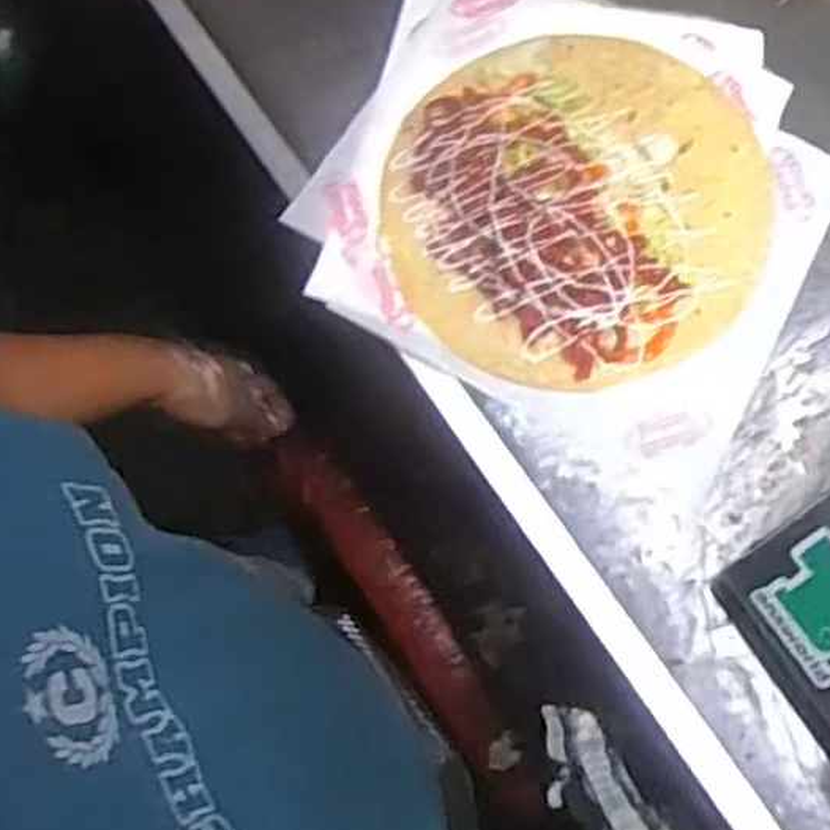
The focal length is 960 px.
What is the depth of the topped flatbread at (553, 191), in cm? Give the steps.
Opposite edges: (379, 213), (775, 213)
Physical size ≈ 25.2 cm
Size in pixels = 775 - 379 = 396 px
Distance = focal length · physical size / size in pixels = 960 · 25.2 / 396 = 61.1 cm
